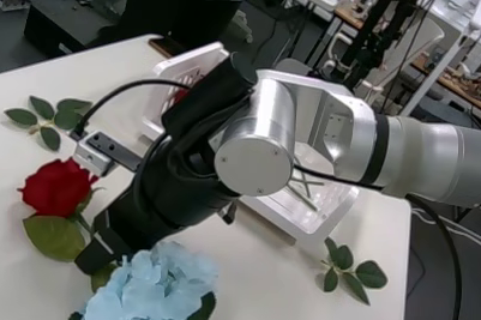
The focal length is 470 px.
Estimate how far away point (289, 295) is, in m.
0.640
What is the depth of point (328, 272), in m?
0.712
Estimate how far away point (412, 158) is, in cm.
44.1
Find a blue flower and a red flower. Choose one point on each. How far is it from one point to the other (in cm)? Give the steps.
Blue flower: at (136, 306), depth ≈ 40.7 cm
Red flower: at (56, 189), depth ≈ 51.5 cm
Offset in the image plane ≈ 14.3 cm
Depth offset = 51.5 - 40.7 = 10.8 cm
Distance = sqrt(offset in the image plane^2 + depth offset^2) = sqrt(14.3^2 + 10.8^2) = 17.9 cm
